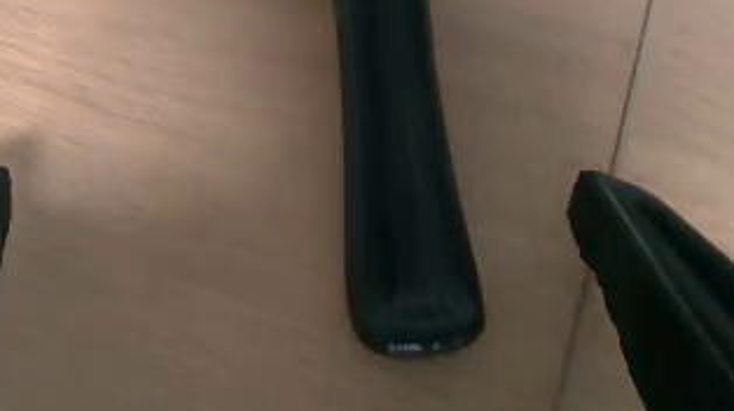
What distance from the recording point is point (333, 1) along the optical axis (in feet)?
0.459

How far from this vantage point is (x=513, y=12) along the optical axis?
0.154 meters

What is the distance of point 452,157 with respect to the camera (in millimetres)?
142

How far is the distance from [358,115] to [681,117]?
6.2 centimetres

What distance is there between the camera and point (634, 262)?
0.113m

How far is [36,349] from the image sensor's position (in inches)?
4.83

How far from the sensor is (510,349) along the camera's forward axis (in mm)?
136

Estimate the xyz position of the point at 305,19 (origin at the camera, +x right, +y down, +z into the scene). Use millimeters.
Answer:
(-12, -36, 146)

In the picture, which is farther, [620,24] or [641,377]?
[620,24]

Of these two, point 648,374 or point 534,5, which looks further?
point 534,5

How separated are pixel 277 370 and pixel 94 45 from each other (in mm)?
70

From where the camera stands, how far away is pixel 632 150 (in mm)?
150

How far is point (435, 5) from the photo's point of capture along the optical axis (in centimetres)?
15.1

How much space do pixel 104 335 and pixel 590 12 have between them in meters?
0.111

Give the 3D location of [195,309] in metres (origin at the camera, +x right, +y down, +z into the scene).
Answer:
(-0.030, 0.018, 0.129)

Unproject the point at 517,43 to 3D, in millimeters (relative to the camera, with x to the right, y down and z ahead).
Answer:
(28, -31, 152)

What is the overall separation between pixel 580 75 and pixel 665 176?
24 mm

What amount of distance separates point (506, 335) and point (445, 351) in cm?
1.4

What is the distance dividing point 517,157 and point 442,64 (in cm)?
2.2

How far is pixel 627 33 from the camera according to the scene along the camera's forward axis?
0.515 ft
